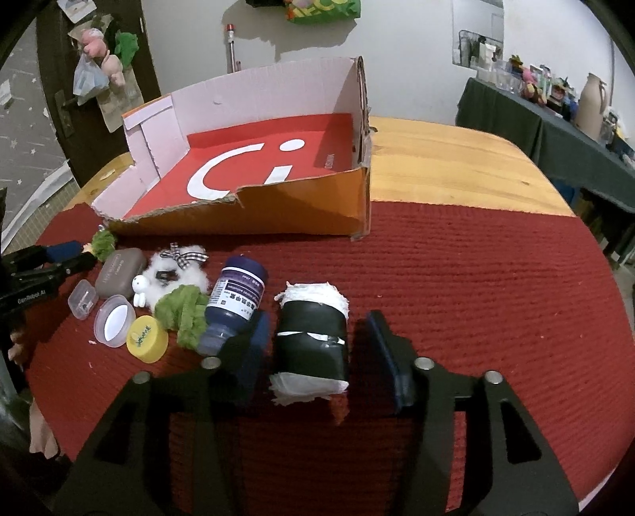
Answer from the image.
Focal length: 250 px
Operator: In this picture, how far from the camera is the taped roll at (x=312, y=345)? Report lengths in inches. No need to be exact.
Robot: It's roughly 4 in from the lens.
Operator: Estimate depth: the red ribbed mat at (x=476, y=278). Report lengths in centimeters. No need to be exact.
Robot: Maybe 14 cm.
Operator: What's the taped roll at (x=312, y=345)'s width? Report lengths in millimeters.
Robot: Around 33 mm, I'd say.
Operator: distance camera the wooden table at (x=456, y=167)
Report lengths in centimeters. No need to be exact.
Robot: 24 cm, roughly.
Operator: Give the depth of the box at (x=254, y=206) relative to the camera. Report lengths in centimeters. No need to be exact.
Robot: I'd estimate 14 cm.
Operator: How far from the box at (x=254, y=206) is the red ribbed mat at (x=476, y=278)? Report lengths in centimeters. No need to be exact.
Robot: 15 cm
